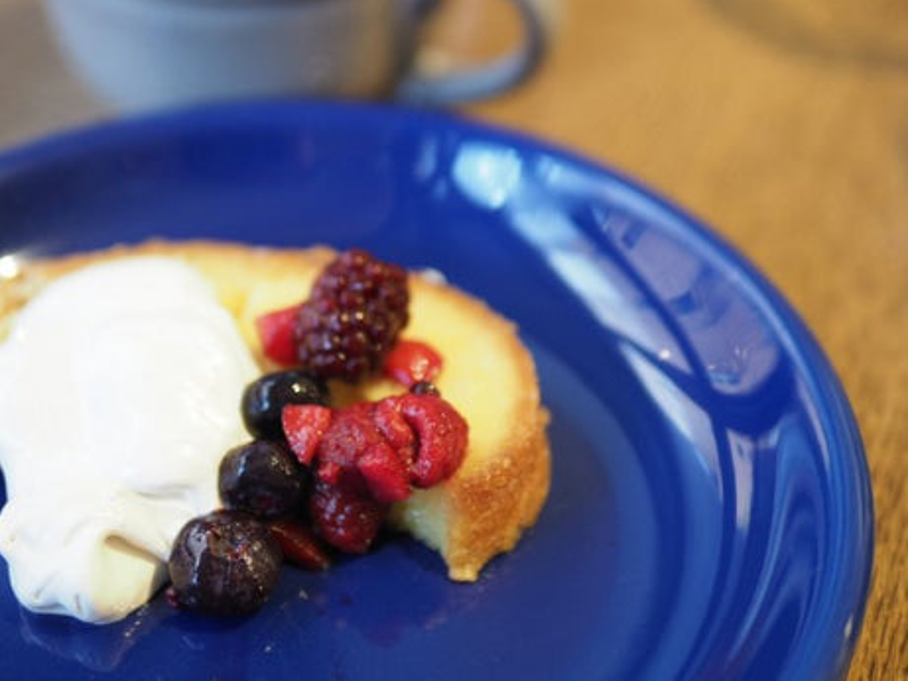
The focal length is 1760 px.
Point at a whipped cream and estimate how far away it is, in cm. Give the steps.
Pixel: (111, 430)
Edge pixels: (60, 611), (154, 256)
Apparent size = sqrt((154 - 60)^2 + (611 - 256)^2) = 367 px
True size ≈ 6.1 cm
Distance = focal length * true size / apparent size = 1760 * 6.1 / 367 = 29.3 cm
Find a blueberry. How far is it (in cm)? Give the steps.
Pixel: (223, 565)
Edge pixels: (172, 585), (278, 546)
Apparent size = sqrt((278 - 172)^2 + (585 - 546)^2) = 113 px
True size ≈ 1.8 cm
Distance = focal length * true size / apparent size = 1760 * 1.8 / 113 = 28.0 cm
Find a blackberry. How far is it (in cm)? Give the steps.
Pixel: (351, 317)
Edge pixels: (320, 374), (383, 262)
Apparent size = sqrt((383 - 320)^2 + (374 - 262)^2) = 129 px
True size ≈ 2.2 cm
Distance = focal length * true size / apparent size = 1760 * 2.2 / 129 = 30.0 cm
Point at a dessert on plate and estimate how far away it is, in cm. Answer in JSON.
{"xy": [178, 412], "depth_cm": 29.2}
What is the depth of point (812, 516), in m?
0.279
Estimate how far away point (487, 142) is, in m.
0.354
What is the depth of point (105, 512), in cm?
28.0
